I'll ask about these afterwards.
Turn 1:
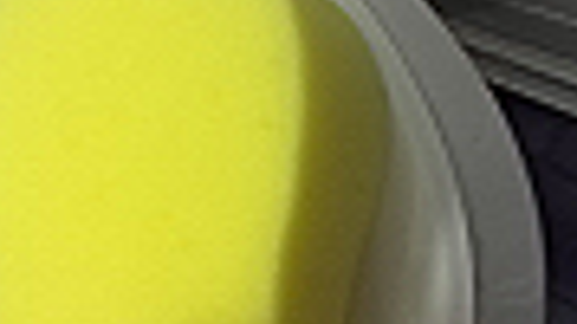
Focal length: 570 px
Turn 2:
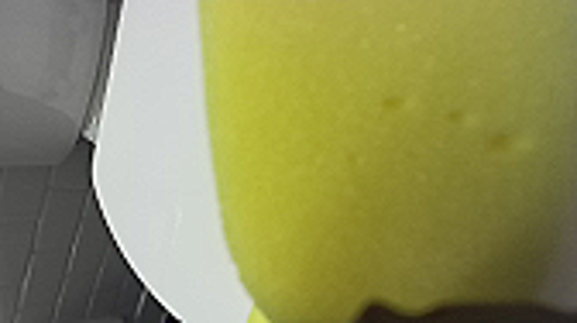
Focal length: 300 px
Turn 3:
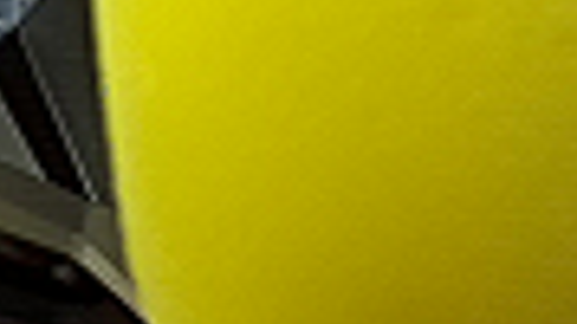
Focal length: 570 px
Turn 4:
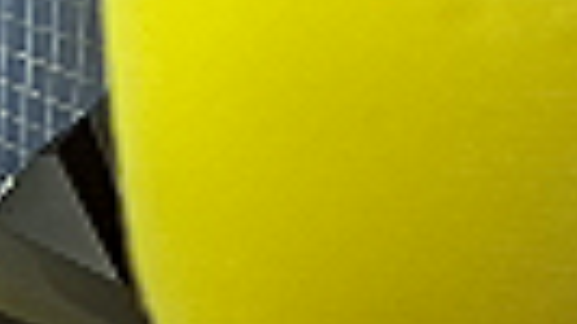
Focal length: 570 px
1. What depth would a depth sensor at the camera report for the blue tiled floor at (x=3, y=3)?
about 32.5 in
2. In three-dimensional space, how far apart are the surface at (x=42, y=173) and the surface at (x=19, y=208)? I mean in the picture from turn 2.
about 3.2 in
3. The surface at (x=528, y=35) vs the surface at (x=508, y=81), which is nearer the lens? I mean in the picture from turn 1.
the surface at (x=528, y=35)
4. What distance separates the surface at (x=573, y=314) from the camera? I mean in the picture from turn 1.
about 21.8 in
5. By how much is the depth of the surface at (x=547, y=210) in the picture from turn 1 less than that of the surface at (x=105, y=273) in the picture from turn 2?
9.8 in
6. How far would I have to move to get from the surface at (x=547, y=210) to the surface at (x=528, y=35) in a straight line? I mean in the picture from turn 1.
about 8.1 in
